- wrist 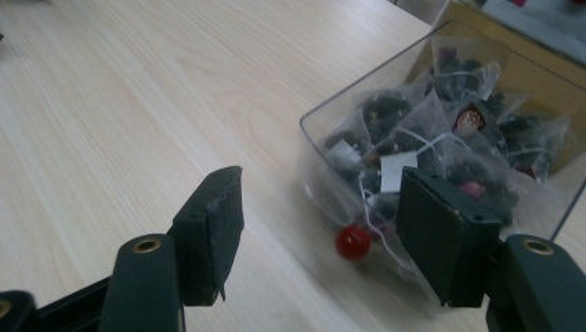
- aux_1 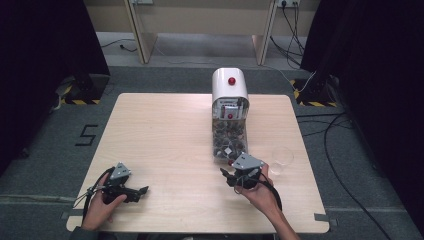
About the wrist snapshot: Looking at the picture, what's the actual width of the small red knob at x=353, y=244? Approximately 1.7 cm
